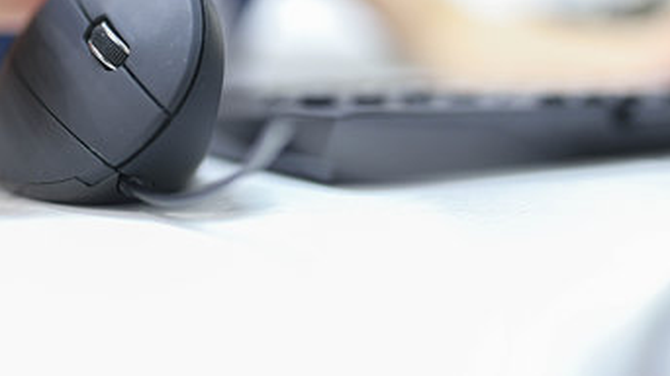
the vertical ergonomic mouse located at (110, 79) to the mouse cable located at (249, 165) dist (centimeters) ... 6.0
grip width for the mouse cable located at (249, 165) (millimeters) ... 4
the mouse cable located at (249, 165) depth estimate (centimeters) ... 37.7
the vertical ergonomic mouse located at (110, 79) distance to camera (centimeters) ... 33.9
